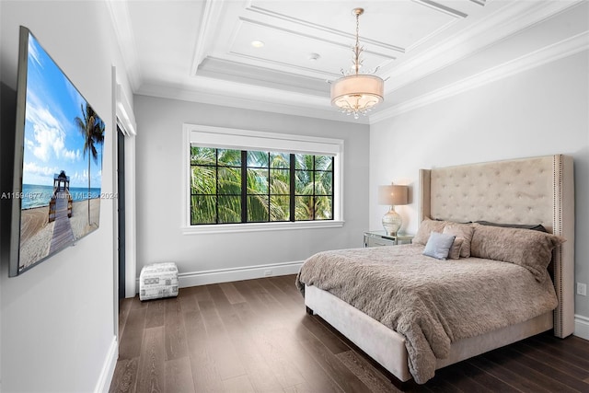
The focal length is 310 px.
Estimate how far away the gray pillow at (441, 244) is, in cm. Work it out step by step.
Opposite edges: (443, 233), (434, 258)
Physical size ≈ 26.4 cm
Apparent size = √((443 - 434)² + (258 - 233)²) = 27 px
Distance from the camera = focal length × physical size / apparent size = 310 × 26.4 / 27 = 303.1 cm
